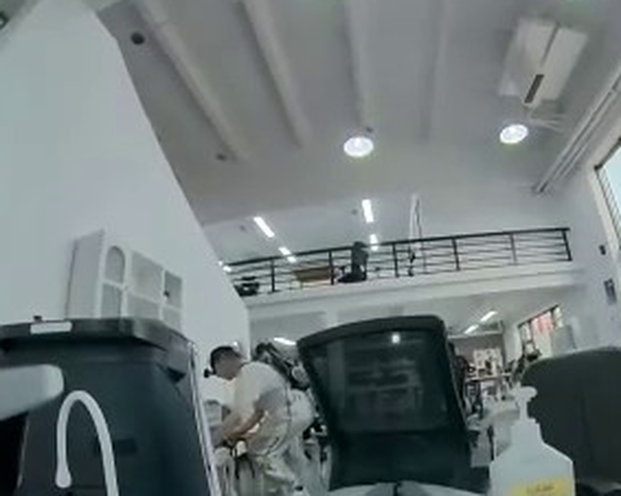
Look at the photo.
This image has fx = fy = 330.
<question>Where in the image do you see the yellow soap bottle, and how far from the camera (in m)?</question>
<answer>(529, 464), 0.26 m</answer>
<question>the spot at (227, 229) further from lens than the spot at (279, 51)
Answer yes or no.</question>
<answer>yes</answer>
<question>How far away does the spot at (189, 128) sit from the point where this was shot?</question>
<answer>6.55 m</answer>
